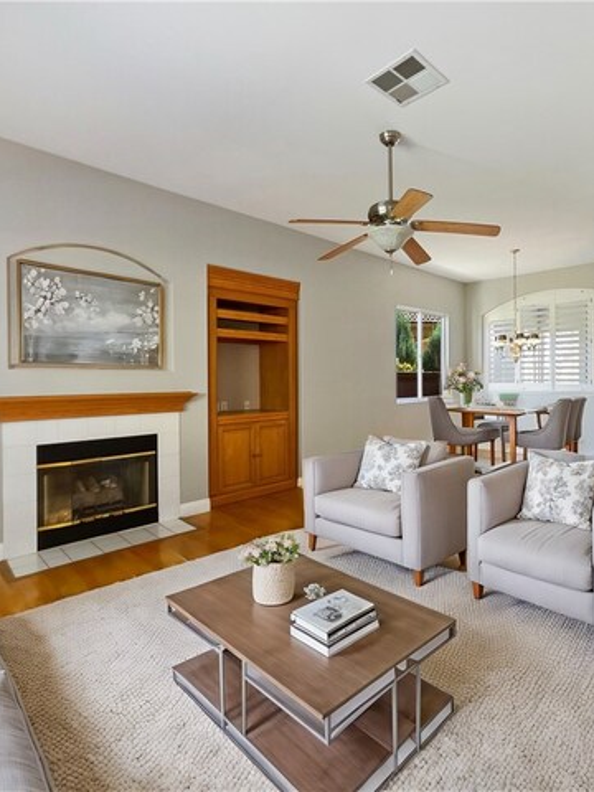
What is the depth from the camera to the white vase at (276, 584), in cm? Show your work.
Edges: (251, 584), (295, 584)
Actual size across the view ≈ 17.7 cm
Apparent size = 295 − 251 = 44 px
Focal length ≈ 470 px
Depth = focal length × actual size ÷ apparent size = 470 × 17.7 ÷ 44 = 189.1 cm
